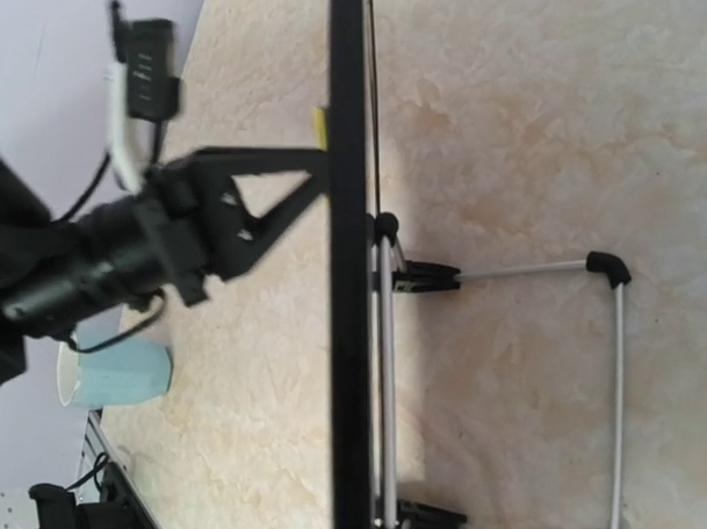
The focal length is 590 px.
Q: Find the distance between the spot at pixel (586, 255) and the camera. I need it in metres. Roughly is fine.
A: 0.31 m
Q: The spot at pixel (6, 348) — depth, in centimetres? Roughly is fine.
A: 30 cm
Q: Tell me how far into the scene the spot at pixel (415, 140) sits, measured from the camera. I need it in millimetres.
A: 411 mm
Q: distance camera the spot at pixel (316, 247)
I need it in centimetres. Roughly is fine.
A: 48 cm
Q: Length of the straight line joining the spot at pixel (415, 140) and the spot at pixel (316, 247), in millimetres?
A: 123 mm
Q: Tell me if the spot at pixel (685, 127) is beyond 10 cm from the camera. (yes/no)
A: Yes
